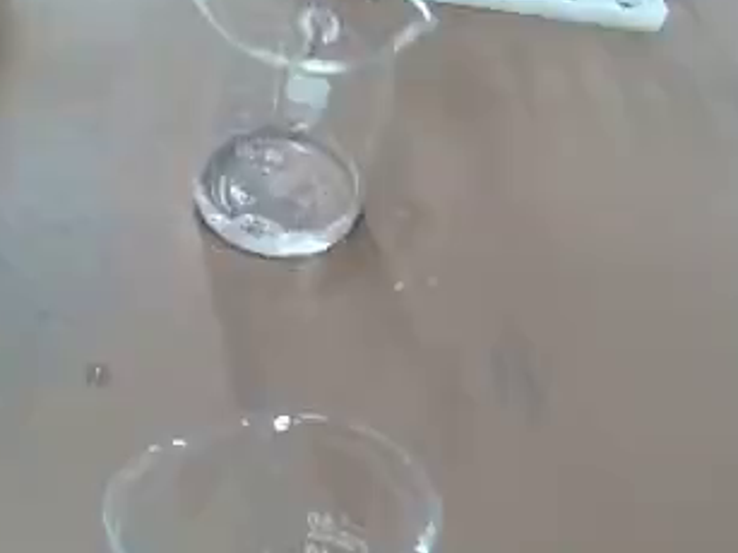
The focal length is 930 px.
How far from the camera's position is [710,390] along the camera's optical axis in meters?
0.365

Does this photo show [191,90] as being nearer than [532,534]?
No

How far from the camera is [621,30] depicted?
0.518m

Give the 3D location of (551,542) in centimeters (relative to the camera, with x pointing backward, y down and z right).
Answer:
(-31.1, 8.9, 6.1)

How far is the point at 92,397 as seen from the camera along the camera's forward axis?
31.4 cm

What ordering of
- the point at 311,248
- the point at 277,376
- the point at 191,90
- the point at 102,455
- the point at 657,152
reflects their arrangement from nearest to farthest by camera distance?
the point at 102,455
the point at 277,376
the point at 311,248
the point at 191,90
the point at 657,152

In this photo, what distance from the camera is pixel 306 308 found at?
355 mm

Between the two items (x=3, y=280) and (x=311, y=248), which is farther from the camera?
(x=311, y=248)

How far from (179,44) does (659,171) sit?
0.235 meters

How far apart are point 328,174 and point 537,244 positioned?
94 mm

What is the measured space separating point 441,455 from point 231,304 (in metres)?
0.096

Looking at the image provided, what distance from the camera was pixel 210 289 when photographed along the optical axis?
0.352 meters

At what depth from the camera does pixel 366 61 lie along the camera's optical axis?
1.486 ft

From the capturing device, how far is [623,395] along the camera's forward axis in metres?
0.356

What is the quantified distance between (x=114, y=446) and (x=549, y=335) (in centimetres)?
17.1

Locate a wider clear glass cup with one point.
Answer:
(292, 94)

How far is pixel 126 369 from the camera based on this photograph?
1.061 feet

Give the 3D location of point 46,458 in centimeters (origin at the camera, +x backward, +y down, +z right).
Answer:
(-29.6, 5.9, -10.5)
